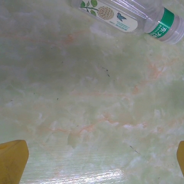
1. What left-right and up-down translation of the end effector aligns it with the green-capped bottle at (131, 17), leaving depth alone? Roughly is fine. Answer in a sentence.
Slide 34mm right and 62mm up.
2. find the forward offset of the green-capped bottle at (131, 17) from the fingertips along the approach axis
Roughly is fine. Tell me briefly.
Roughly 139mm ahead of the tips.
